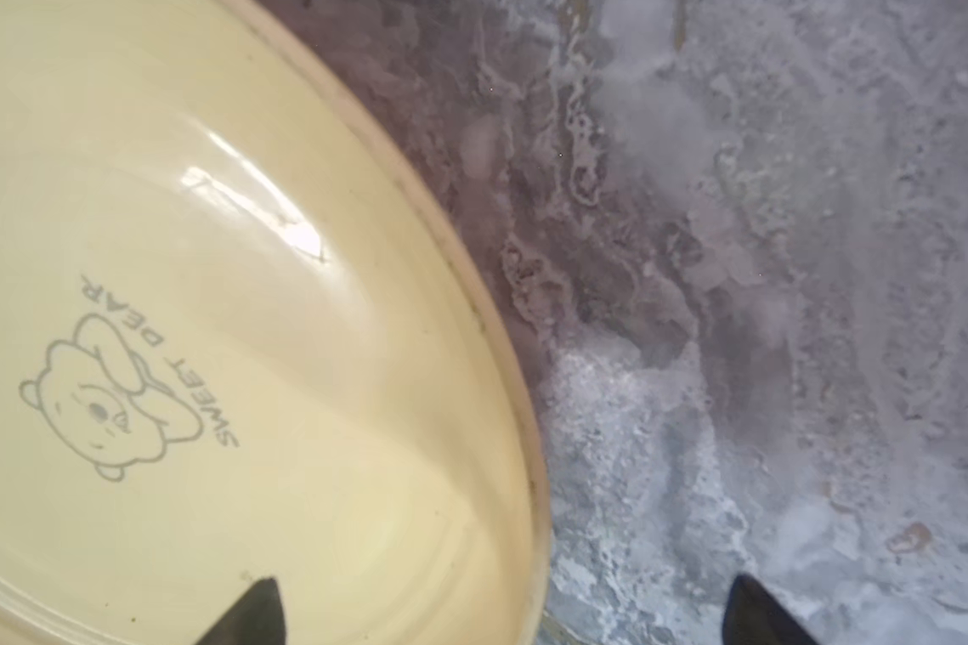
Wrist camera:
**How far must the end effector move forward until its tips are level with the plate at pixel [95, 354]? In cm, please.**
4.5 centimeters.

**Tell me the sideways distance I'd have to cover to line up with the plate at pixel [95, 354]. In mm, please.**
87 millimeters to the left.

